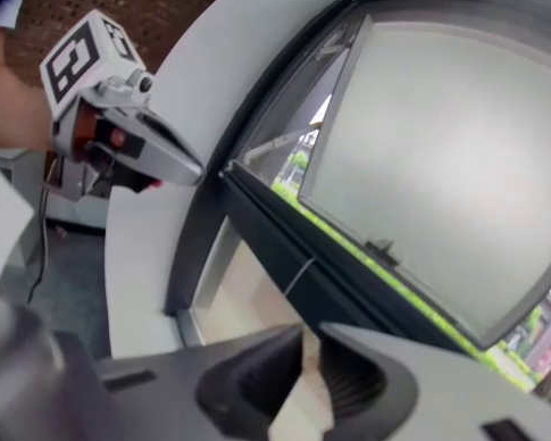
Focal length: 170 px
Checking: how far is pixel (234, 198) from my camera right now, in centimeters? Looks like 42.7 cm.
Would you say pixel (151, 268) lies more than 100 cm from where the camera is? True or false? false
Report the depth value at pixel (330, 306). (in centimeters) About 19.5 cm.
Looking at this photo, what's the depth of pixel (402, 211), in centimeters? Roughly 39.4 cm.
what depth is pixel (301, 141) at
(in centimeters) 61.3 cm.
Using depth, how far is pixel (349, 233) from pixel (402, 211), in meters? Estimated: 0.176 m.
